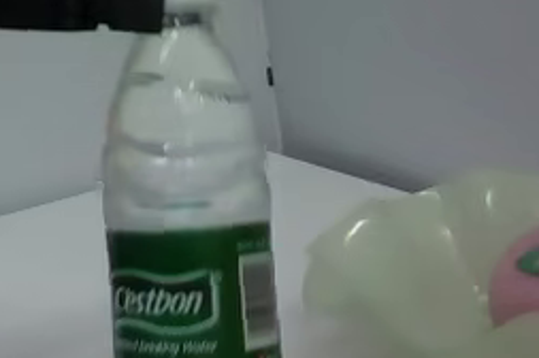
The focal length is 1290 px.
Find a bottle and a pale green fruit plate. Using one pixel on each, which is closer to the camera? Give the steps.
Bottle: pixel (188, 194), depth ≈ 46.3 cm
Pale green fruit plate: pixel (401, 269), depth ≈ 64.3 cm
Depths: 46.3 < 64.3
Closer: bottle
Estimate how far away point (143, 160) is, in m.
0.470
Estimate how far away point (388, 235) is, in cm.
65.0
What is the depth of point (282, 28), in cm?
100.8
